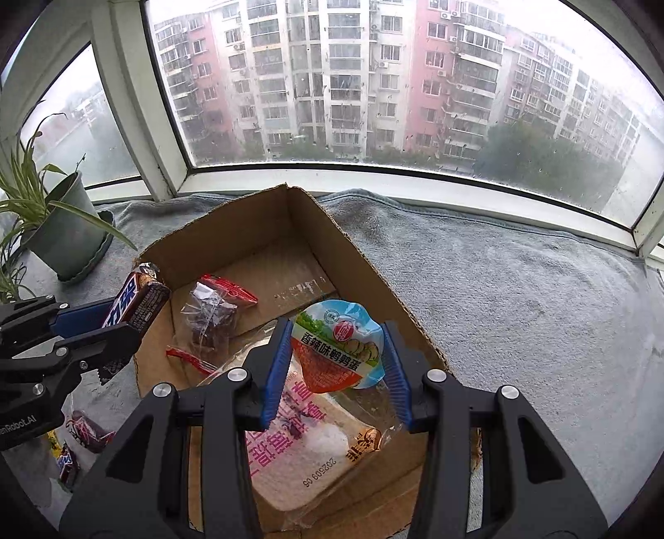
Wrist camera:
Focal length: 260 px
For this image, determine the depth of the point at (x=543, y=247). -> 24.6 centimetres
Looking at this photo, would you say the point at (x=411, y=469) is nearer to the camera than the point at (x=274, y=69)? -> yes
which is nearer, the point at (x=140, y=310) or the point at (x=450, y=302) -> the point at (x=140, y=310)
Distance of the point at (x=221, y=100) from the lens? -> 24.3 centimetres
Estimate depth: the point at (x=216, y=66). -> 20.6 centimetres
